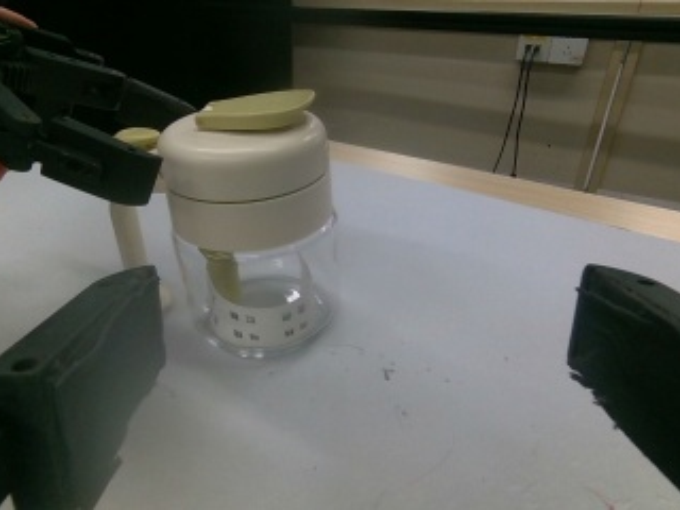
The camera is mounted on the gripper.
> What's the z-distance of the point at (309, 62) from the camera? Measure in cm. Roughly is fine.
Its depth is about 163 cm.
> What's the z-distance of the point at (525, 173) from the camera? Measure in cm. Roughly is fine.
Its depth is about 148 cm.
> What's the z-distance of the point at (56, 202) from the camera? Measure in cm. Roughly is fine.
Its depth is about 41 cm.
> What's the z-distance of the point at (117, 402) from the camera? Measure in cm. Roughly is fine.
Its depth is about 7 cm.
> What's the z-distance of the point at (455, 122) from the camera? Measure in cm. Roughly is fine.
Its depth is about 150 cm.
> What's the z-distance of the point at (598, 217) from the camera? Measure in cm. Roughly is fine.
Its depth is about 41 cm.
